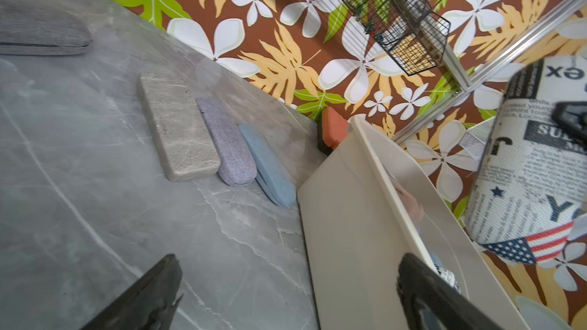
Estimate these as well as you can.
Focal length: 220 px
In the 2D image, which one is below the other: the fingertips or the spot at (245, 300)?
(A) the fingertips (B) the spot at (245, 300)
B
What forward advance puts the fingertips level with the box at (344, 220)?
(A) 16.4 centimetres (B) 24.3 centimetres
A
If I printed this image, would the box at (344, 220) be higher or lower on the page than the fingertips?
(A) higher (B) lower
A
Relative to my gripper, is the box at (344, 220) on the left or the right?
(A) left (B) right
B
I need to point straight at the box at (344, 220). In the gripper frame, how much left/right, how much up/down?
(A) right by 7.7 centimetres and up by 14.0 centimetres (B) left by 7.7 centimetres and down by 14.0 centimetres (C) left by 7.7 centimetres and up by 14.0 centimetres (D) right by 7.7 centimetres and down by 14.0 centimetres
D
